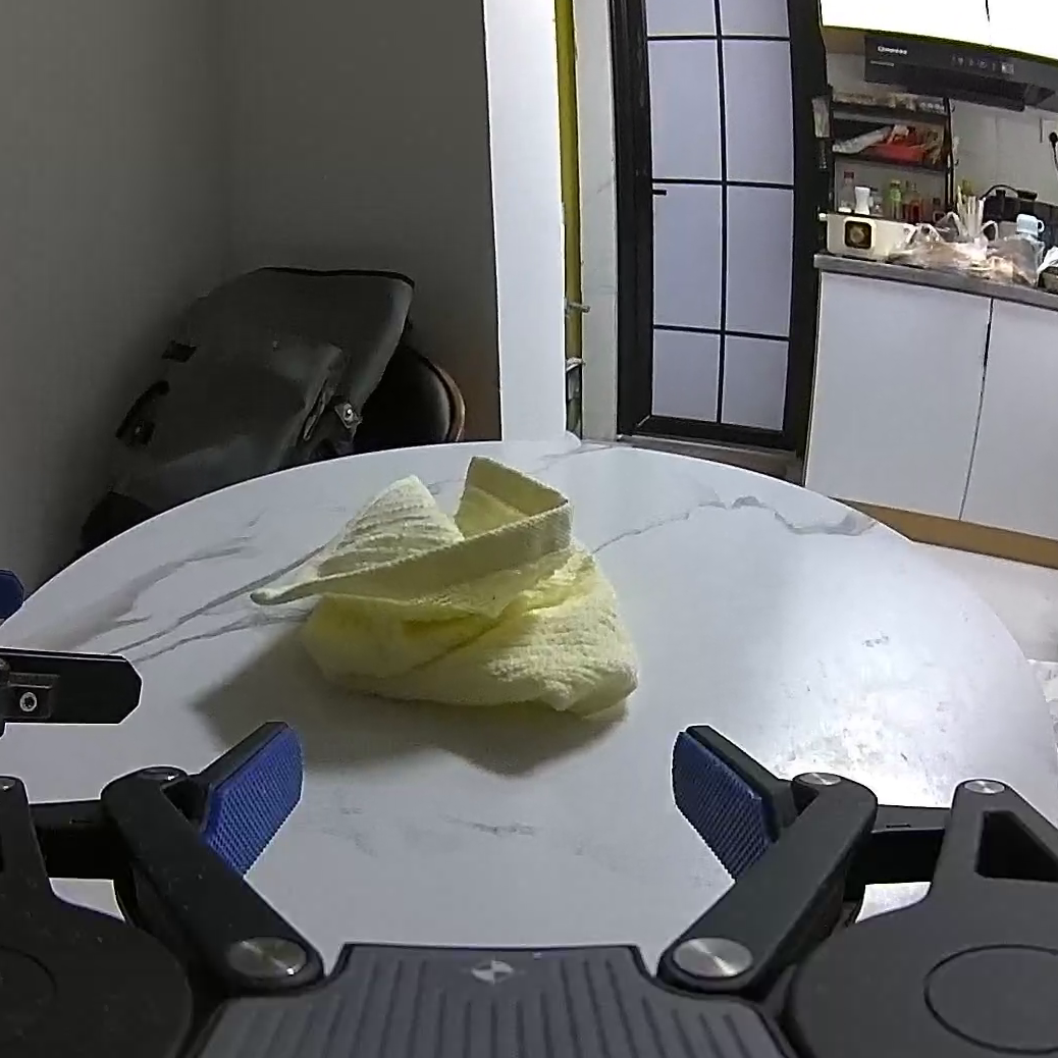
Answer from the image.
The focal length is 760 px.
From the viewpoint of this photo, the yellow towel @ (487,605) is 30.4 centimeters away.
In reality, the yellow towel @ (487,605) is 10.5 centimeters wide.
